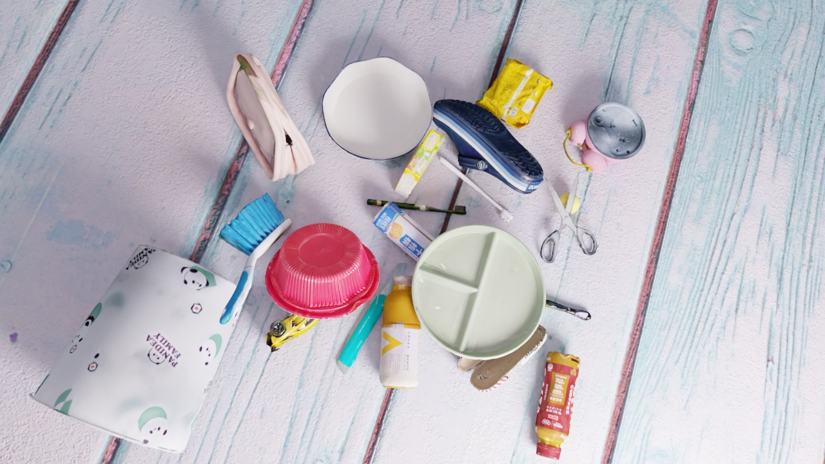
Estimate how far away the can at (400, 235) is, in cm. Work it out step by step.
Edge pixels: (379, 210), (424, 249)
Actual size across the line of sight ≈ 10.7 cm
Apparent size = √((424 − 379)² + (249 − 210)²) = 60 px
Focal length ≈ 590 px
Distance from the camera = focal length × actual size / apparent size = 590 × 10.7 / 60 = 105.2 cm
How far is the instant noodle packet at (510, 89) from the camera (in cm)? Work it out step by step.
Edge pixels: (533, 69), (498, 118)
Actual size across the line of sight ≈ 11.7 cm
Apparent size = √((533 − 498)² + (118 − 69)²) = 60 px
Distance from the camera = focal length × actual size / apparent size = 590 × 11.7 / 60 = 115.0 cm
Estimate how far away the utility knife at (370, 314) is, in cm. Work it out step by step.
Edge pixels: (401, 262), (340, 370)
Actual size across the line of sight ≈ 21.6 cm
Apparent size = √((401 − 340)² + (370 − 262)²) = 124 px
Distance from the camera = focal length × actual size / apparent size = 590 × 21.6 / 124 = 102.8 cm
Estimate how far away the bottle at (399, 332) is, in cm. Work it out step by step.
Edge pixels: (404, 275), (397, 388)
Actual size across the line of sight ≈ 19.3 cm
Apparent size = √((404 − 397)² + (388 − 275)²) = 113 px
Distance from the camera = focal length × actual size / apparent size = 590 × 19.3 / 113 = 100.8 cm
